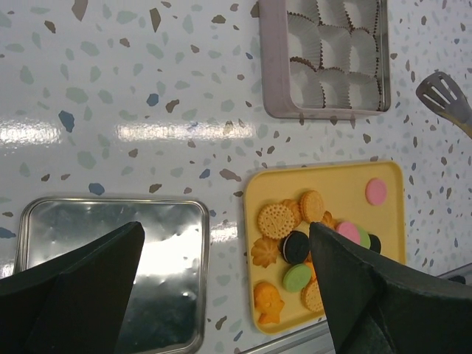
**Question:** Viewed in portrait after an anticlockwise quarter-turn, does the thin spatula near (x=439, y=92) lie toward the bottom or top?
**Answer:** top

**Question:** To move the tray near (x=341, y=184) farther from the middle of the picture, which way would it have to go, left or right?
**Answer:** right

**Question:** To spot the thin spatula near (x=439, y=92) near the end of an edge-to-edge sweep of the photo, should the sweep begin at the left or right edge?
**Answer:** left

